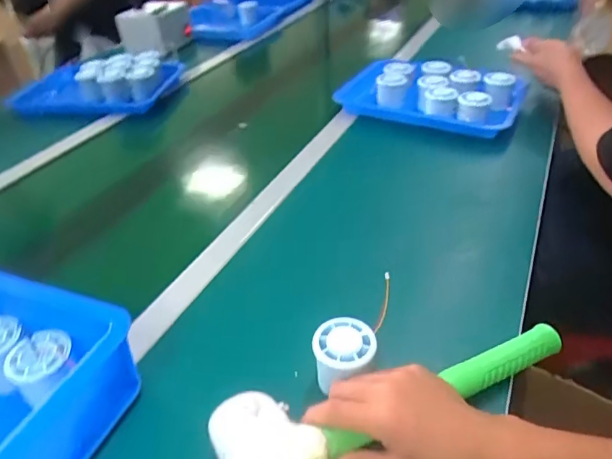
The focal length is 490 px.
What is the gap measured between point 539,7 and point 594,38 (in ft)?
2.643

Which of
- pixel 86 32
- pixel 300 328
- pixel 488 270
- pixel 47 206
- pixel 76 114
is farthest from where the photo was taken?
pixel 86 32

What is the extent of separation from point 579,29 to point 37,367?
105.3cm

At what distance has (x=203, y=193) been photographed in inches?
107.85

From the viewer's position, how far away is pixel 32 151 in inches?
47.13

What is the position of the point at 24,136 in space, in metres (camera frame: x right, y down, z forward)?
(-0.660, -0.217, 1.147)

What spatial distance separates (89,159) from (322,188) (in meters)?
0.766

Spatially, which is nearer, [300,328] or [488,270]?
[300,328]

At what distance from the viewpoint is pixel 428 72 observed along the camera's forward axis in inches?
39.22

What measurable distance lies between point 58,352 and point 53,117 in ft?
2.722

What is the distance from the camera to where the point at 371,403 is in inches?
15.07

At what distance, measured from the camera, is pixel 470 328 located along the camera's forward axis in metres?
1.016

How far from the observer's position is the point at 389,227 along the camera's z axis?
3.004 feet

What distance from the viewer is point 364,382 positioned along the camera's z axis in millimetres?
401

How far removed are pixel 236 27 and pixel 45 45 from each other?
835 millimetres

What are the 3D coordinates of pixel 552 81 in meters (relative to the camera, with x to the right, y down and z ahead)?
(0.498, -0.299, 0.991)

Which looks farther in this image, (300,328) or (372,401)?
(300,328)

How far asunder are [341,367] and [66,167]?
3.747 feet

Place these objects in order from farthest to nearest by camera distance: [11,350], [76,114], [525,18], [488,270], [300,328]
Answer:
[525,18] > [76,114] > [488,270] > [300,328] > [11,350]

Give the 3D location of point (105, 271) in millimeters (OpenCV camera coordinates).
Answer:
(-363, 76, 886)

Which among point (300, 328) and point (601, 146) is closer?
point (601, 146)

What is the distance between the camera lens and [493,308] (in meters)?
1.004

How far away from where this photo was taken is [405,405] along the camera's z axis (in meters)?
0.377
